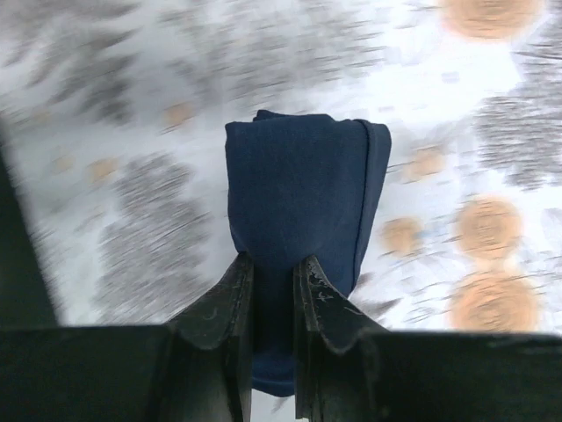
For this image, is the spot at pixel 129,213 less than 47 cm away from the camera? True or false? True
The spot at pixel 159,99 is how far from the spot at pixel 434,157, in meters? 0.15
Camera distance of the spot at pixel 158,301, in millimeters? 225
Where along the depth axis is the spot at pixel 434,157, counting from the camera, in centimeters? 18
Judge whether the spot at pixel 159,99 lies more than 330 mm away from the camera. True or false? False
